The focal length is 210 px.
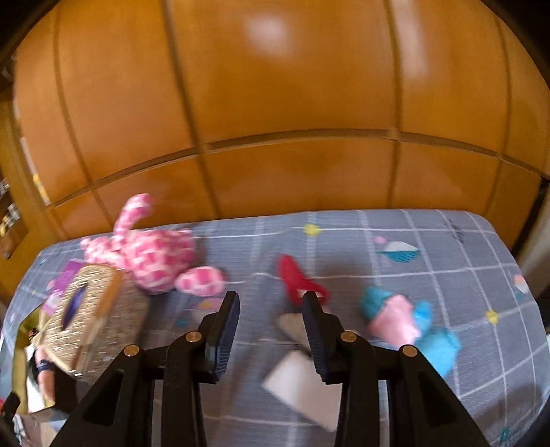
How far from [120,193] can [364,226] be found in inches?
23.58

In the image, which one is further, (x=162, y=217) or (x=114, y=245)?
(x=162, y=217)

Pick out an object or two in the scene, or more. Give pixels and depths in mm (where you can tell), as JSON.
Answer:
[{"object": "white sock", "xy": [303, 389], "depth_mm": 180}, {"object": "tissue box", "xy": [86, 316]}, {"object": "plush", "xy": [148, 251], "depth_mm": 250}]

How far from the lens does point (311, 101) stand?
307mm

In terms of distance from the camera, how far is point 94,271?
0.737ft

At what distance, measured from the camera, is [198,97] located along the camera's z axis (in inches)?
12.06

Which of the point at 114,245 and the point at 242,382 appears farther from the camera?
the point at 114,245

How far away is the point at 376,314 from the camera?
0.223 metres

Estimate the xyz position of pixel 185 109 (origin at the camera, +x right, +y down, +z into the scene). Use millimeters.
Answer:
(-162, -247, 322)

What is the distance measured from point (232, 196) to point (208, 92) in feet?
0.754

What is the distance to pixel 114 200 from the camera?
469 mm

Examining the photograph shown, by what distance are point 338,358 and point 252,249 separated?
309mm

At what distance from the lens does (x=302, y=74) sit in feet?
0.899

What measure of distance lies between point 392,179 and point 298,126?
8.86 inches

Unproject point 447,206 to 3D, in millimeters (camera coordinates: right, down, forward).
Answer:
(452, -87, 393)

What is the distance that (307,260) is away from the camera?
1.110ft

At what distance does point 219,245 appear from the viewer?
0.395 m
